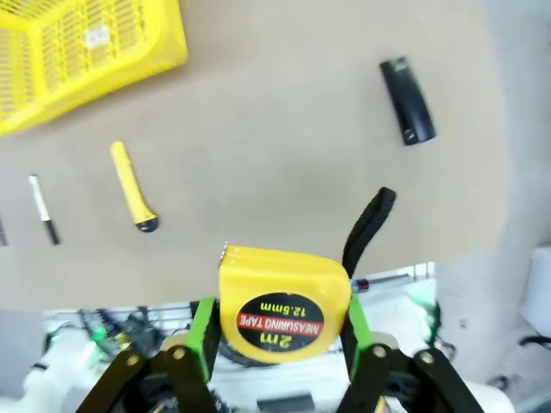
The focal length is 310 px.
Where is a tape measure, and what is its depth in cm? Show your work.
Pixel: (284, 300)
Opposite edges: (221, 300), (345, 315)
Size in pixels = √((345 − 221)² + (315 − 300)²) = 125 px
Real size ≈ 4.9 cm
Depth = focal length × real size / size in pixels = 310 × 4.9 / 125 = 12.2 cm
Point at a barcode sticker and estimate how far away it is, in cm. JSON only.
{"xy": [98, 36], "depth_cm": 37.8}
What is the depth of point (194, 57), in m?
0.388
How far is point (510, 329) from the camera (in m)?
1.160
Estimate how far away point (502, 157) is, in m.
0.363
